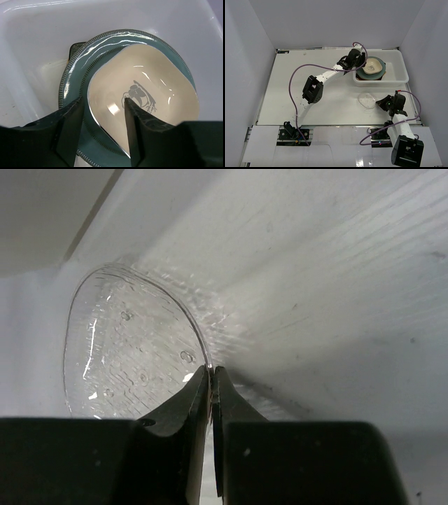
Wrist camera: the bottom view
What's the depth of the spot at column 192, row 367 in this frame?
16.0 cm
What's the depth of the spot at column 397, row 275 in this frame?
9.0 cm
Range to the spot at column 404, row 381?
9.6 cm
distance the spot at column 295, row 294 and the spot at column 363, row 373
4.0 cm
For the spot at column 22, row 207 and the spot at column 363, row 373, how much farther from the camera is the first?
4.6 cm
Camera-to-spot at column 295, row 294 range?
11.4 cm
